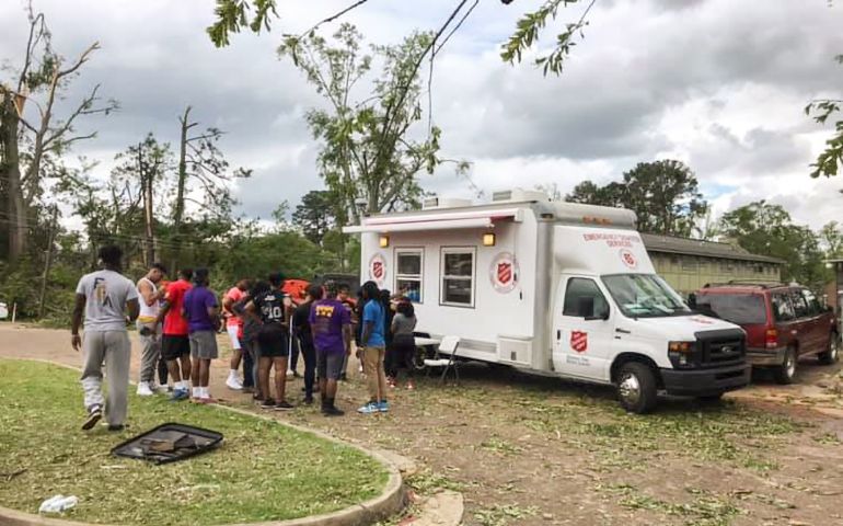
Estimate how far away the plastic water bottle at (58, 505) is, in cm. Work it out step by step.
Endpoints: (39, 505), (78, 502)
Physical size ≈ 25.1 cm
Apparent size = √((78 − 39)² + (505 − 502)²) = 39 px
Focal length ≈ 720 px
Depth = focal length × physical size / apparent size = 720 × 25.1 / 39 = 463.4 cm
